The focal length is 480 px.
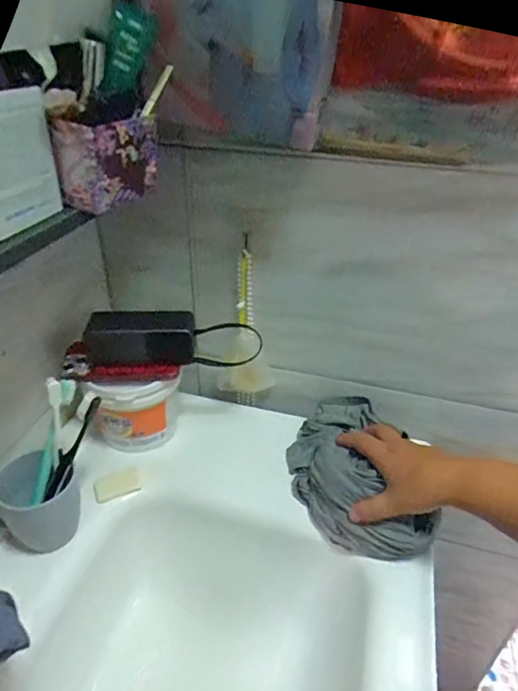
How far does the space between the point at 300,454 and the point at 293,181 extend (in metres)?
0.347

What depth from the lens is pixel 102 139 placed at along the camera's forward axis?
38.4 cm

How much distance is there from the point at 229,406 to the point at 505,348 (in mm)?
390

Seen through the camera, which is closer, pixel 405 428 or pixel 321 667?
pixel 321 667

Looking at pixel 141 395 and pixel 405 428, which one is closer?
pixel 141 395

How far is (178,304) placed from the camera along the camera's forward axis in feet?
2.307

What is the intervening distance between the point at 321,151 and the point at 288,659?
0.568 metres

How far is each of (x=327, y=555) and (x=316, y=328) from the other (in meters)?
0.295

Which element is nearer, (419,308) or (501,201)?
(501,201)

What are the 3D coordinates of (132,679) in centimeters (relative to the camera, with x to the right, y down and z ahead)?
(-14.0, 37.1, 52.9)

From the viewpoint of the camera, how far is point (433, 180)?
513mm

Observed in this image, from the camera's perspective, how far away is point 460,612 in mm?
892

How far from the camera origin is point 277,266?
0.636 m

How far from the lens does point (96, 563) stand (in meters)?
0.562

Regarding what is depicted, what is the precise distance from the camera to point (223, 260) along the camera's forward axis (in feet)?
2.109

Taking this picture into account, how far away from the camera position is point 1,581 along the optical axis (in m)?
0.527

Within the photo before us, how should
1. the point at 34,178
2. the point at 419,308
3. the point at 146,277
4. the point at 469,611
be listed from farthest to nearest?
the point at 469,611 > the point at 146,277 > the point at 419,308 > the point at 34,178

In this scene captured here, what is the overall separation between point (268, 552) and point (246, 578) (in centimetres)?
4.1

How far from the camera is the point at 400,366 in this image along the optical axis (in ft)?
2.183

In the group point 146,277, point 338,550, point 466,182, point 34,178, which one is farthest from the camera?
point 146,277

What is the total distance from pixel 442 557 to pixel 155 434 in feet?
1.828

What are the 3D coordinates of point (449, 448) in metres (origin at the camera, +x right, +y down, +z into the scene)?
(0.276, 0.150, 0.691)

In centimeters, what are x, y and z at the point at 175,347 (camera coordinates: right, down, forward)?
(-10.6, 0.2, 60.1)
